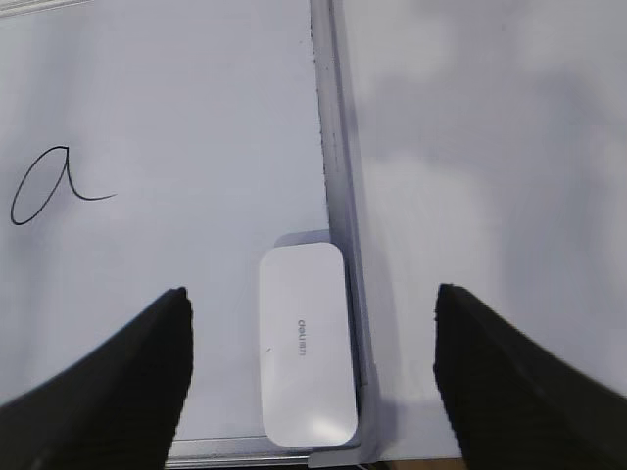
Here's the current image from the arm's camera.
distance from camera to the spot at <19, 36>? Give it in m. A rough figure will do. 0.50 m
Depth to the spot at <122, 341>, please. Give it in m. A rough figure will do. 0.09 m
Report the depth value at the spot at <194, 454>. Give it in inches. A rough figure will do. 13 in
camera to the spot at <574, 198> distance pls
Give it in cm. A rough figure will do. 37 cm
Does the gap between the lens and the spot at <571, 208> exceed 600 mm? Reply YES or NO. NO
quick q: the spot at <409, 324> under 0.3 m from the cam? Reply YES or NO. NO
